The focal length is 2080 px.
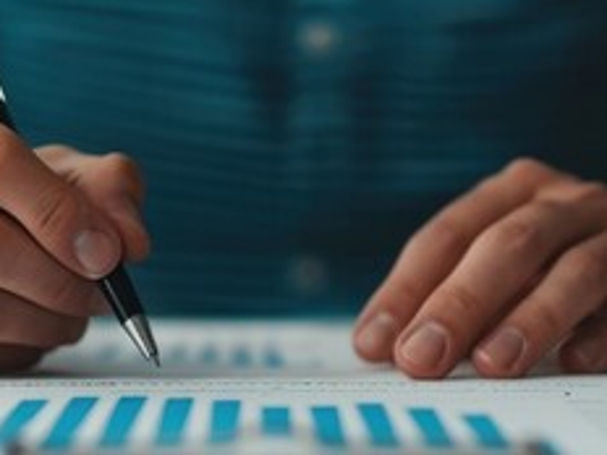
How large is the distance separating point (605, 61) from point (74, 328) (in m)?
0.56

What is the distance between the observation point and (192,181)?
1154mm

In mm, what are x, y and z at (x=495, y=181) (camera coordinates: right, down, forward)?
(70, -17, 763)

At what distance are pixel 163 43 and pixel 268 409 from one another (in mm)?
597

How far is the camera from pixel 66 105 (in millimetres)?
1145

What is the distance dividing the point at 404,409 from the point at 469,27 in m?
0.62

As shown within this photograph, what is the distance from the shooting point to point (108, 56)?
1.14m

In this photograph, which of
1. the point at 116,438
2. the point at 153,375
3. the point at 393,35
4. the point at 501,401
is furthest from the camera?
the point at 393,35

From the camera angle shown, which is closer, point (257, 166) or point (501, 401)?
point (501, 401)

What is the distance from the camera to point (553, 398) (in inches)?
23.2

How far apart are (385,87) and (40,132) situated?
29cm

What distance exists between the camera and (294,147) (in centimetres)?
114

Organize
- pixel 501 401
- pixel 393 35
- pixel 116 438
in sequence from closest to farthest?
pixel 116 438 < pixel 501 401 < pixel 393 35

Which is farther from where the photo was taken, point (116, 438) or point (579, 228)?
point (579, 228)

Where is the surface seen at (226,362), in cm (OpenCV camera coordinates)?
(-3, 5, 74)

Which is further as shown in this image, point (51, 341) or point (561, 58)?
point (561, 58)

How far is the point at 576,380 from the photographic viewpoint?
2.18 feet

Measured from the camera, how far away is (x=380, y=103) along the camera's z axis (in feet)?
3.77

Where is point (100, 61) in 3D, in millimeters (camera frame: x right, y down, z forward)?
(-111, -91, 1141)

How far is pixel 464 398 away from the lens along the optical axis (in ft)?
1.95

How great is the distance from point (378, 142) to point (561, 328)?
477 mm

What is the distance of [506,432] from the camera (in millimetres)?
499

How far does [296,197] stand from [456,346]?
49cm
